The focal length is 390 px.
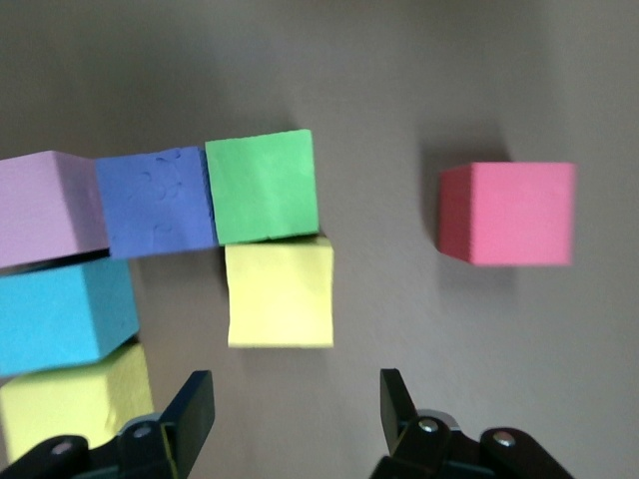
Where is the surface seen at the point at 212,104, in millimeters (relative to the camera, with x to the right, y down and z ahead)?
(-78, -98, 274)

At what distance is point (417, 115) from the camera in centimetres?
27.9

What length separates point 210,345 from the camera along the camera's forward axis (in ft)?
0.951

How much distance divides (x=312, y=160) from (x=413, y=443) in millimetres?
159

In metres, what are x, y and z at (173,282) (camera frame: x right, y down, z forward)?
(-0.110, 0.031, 0.285)

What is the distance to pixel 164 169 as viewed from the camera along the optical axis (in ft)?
0.724

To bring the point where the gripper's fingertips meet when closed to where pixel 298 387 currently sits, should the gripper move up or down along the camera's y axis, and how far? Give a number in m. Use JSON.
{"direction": "down", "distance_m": 0.052}

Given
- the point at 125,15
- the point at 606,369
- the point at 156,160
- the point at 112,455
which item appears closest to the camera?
the point at 112,455

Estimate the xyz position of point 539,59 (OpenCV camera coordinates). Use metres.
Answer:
(0.158, -0.132, 0.278)

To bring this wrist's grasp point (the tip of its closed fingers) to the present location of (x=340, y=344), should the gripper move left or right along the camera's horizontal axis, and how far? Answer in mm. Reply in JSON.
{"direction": "right", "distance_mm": 25}

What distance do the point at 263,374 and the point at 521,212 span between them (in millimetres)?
212

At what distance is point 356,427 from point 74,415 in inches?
7.62

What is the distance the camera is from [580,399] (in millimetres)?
302

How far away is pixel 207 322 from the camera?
0.288 m

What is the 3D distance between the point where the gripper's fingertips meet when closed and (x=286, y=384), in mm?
141

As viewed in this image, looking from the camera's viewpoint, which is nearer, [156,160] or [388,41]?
[156,160]

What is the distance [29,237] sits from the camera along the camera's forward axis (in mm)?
218

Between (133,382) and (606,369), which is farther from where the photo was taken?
(606,369)

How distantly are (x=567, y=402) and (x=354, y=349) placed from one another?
17.5 centimetres

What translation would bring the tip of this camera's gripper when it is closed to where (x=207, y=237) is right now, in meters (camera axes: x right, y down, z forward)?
(-0.056, -0.062, 0.061)

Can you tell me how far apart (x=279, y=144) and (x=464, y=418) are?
0.823 feet

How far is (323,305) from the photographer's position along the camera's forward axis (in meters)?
0.231

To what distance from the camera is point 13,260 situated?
21.9 cm

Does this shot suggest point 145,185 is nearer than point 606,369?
Yes

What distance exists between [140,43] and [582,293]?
0.376 m

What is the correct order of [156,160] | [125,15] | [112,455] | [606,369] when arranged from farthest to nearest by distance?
[606,369] → [125,15] → [156,160] → [112,455]

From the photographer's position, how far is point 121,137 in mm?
275
